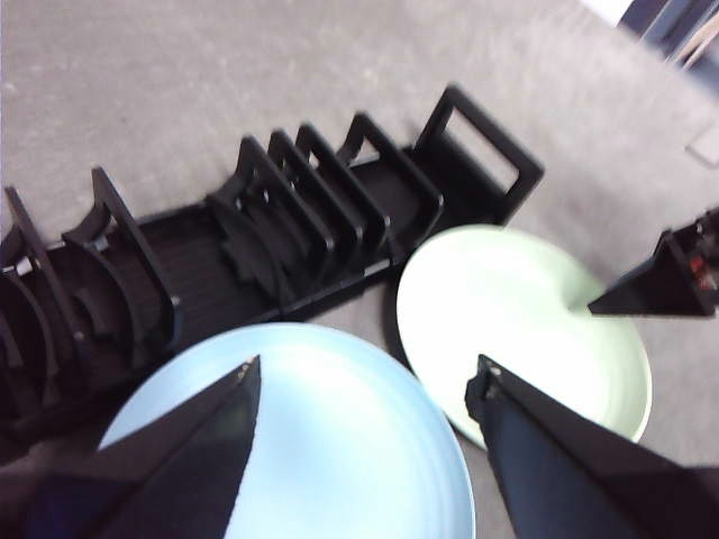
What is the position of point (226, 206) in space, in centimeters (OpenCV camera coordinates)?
(-10.3, -4.7, 37.0)

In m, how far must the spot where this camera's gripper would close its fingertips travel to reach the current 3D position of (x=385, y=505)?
0.21

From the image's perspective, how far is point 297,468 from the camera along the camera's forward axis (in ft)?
1.00

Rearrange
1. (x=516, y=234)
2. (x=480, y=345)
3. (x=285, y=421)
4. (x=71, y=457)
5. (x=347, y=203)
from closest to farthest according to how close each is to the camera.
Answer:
1. (x=71, y=457)
2. (x=285, y=421)
3. (x=347, y=203)
4. (x=480, y=345)
5. (x=516, y=234)

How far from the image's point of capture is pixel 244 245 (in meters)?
0.37

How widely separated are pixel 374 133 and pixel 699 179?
47.5 cm

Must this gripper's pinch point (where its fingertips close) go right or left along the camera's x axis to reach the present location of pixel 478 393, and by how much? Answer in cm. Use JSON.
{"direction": "right", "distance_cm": 2.7}

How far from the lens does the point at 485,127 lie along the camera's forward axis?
0.45 m

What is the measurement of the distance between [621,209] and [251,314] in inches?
16.63

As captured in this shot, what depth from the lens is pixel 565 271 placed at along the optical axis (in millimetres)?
464

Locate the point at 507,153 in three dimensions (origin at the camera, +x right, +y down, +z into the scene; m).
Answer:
(0.118, -0.100, 0.435)

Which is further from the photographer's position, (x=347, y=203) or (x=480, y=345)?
(x=480, y=345)

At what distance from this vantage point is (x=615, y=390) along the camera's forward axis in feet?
1.31

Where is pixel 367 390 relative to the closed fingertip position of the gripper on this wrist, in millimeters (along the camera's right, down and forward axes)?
(-1, 51, 218)

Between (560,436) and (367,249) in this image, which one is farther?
(367,249)

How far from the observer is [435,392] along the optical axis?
1.160 feet

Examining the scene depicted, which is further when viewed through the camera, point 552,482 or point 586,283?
point 586,283

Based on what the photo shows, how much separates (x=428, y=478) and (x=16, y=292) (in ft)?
0.87

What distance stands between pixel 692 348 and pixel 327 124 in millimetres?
395

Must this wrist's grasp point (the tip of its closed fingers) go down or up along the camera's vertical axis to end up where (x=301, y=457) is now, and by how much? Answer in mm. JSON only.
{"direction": "down", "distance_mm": 83}

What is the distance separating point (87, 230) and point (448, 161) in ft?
1.00

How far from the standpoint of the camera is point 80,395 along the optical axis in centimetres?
27.1

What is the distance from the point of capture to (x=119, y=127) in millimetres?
425

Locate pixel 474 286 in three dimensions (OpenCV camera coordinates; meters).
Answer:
(0.089, 0.014, 0.428)

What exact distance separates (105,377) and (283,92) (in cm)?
33.7

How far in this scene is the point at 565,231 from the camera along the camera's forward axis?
506 mm

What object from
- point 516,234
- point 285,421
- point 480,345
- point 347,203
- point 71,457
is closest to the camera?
point 71,457
